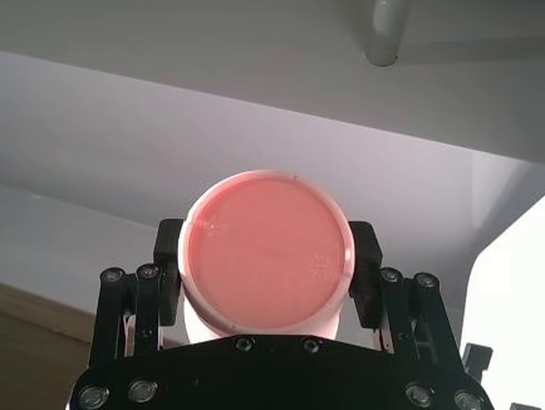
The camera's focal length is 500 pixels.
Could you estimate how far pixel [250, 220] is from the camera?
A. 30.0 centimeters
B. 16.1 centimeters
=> B. 16.1 centimeters
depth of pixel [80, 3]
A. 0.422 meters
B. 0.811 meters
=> B. 0.811 meters
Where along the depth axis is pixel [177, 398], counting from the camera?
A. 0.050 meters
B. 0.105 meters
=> B. 0.105 meters
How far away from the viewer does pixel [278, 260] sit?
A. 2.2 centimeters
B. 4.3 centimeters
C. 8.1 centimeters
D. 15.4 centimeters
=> D. 15.4 centimeters
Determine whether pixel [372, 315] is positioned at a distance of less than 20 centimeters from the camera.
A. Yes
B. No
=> A. Yes
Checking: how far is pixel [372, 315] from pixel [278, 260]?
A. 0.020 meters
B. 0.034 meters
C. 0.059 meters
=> B. 0.034 meters
